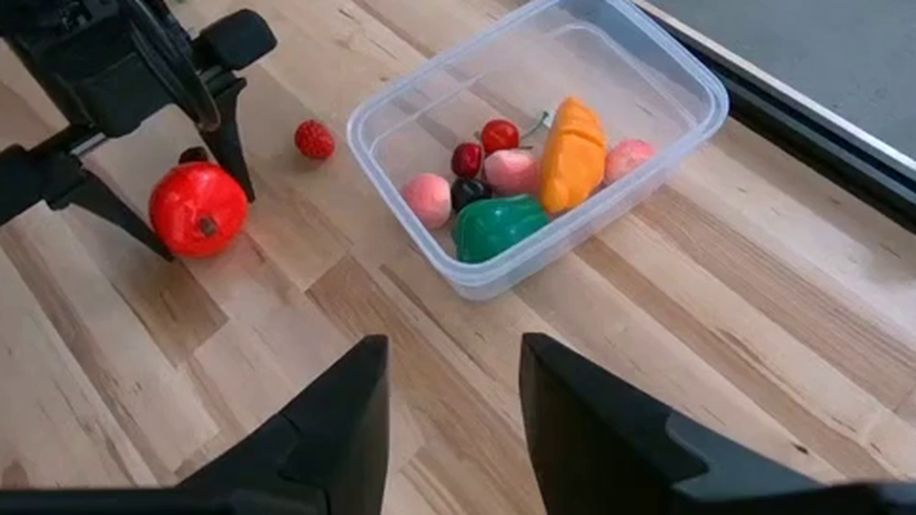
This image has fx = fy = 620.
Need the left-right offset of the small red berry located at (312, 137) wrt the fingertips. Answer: That's 2.8 inches to the left.
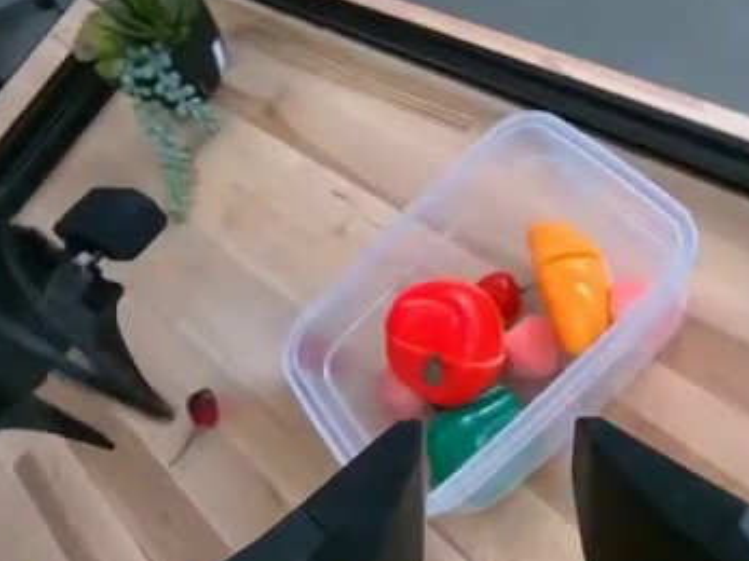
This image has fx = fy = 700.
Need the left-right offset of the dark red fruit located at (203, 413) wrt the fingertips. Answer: That's 6.3 inches to the left.
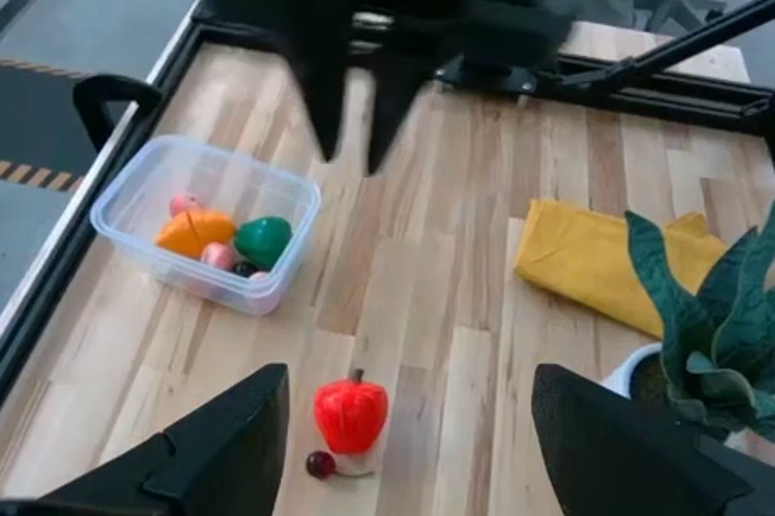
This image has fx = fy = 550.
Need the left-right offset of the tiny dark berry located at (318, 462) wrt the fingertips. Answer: That's 2.1 inches to the left.
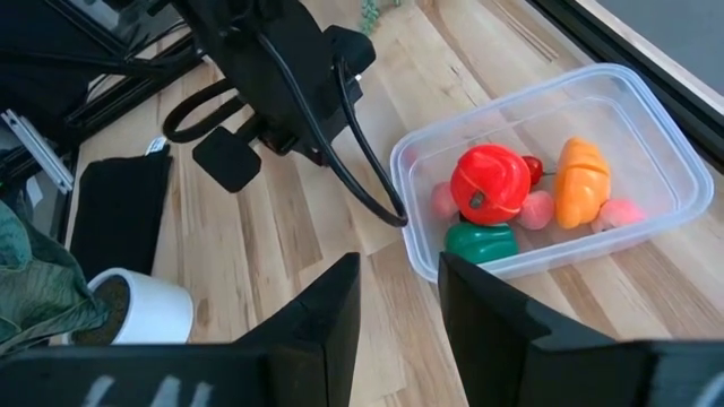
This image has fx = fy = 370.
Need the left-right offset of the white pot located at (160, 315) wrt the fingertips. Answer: That's 8.8 inches to the left.
